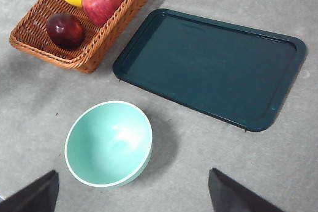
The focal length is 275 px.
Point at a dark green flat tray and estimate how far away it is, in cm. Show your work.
Position in the image: (211, 67)
Opposite edges: (136, 31), (289, 91)
Span in pixels = sqrt((289 - 136)^2 + (91 - 31)^2) = 164 px
Actual span ≈ 27.0 cm
Distance = focal length * actual span / span in pixels = 275 * 27.0 / 164 = 45.3 cm
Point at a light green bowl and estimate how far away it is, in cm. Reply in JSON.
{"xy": [109, 143], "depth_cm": 41.6}
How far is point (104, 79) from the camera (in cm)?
48.2
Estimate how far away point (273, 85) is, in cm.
38.5
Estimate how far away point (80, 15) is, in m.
0.568
